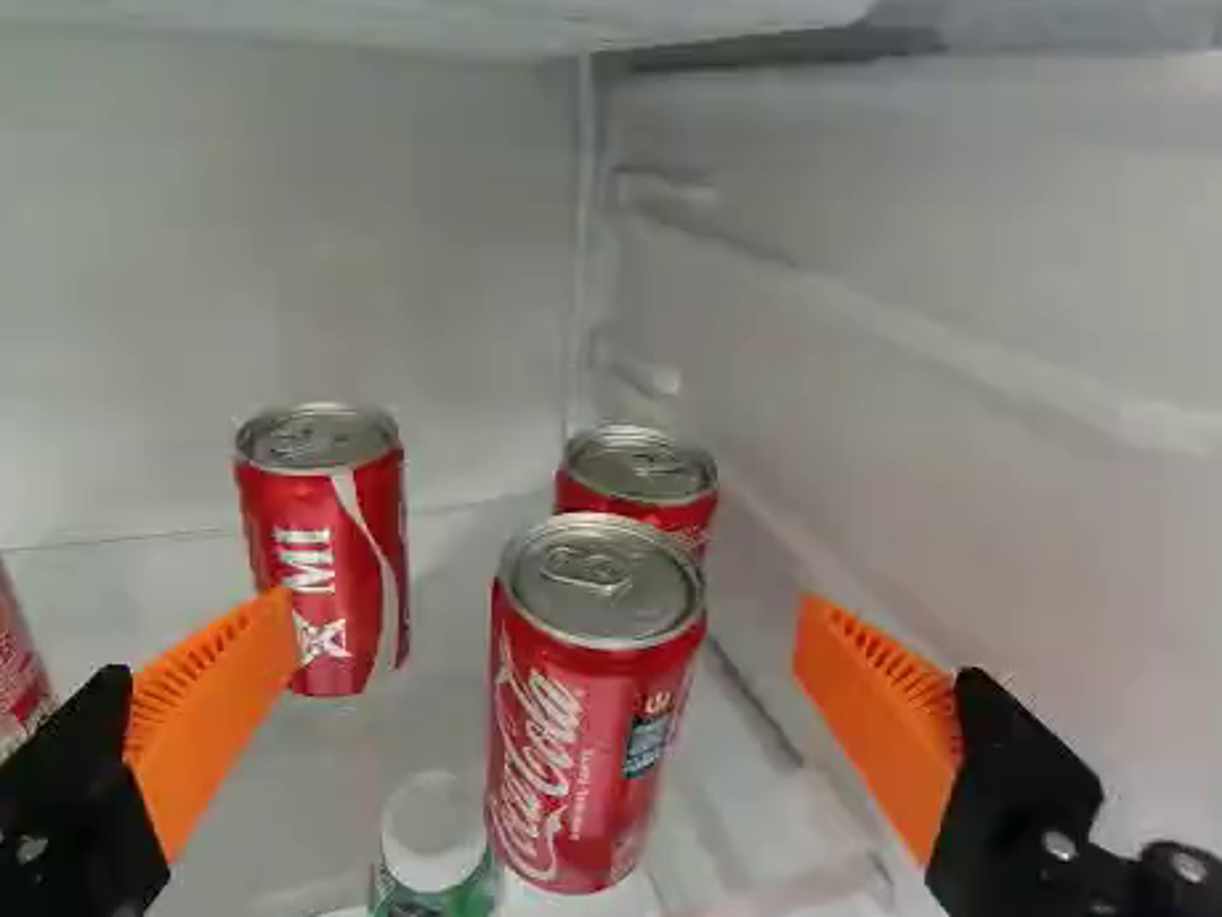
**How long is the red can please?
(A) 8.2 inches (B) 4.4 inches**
(B)

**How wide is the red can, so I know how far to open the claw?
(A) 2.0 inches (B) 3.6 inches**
(A)

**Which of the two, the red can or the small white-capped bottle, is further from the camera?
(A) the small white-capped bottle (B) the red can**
(A)

